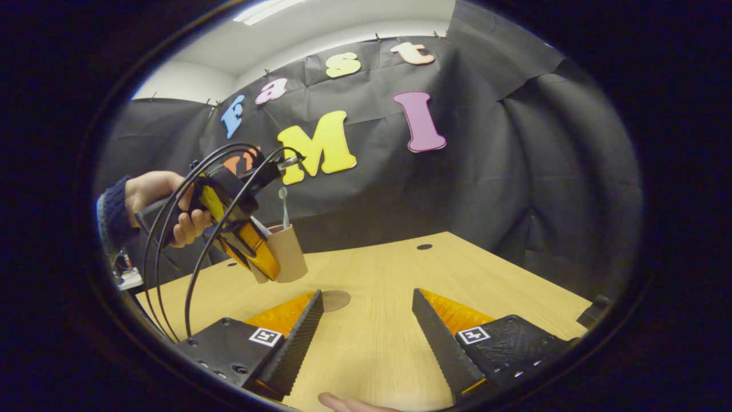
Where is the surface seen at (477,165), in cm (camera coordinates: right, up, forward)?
(43.3, 20.6, 61.1)

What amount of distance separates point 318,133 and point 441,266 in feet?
2.504

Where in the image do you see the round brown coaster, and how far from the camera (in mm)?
(337, 298), 341 mm

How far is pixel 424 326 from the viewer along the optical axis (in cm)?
10.5

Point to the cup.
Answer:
[289, 252]

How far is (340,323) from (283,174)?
0.758 metres

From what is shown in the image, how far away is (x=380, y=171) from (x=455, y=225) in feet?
1.288

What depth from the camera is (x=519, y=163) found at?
0.537m

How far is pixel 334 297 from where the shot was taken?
347mm

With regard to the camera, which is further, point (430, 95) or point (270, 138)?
point (270, 138)

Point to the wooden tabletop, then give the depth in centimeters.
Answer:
[400,269], 45.4 centimeters

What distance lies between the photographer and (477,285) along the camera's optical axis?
0.907 ft

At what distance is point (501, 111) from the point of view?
52.8 centimetres

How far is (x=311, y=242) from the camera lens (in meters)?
0.791

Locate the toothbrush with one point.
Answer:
(283, 206)

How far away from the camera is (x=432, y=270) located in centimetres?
40.3

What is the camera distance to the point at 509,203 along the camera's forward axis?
22.75 inches

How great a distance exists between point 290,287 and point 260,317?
39.8 cm

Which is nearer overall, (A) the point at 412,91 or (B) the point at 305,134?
(A) the point at 412,91

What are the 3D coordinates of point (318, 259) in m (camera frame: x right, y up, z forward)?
(-0.192, -0.216, 0.674)
